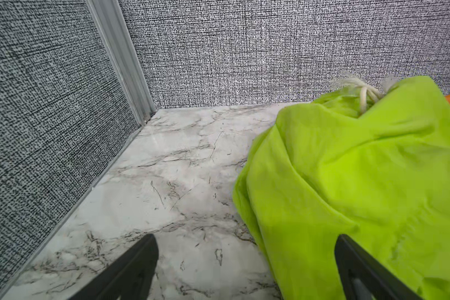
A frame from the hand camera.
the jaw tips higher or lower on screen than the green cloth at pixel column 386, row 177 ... lower
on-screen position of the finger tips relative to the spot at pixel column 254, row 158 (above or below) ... below
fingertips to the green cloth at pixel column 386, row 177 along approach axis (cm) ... 3.7
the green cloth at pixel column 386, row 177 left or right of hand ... right
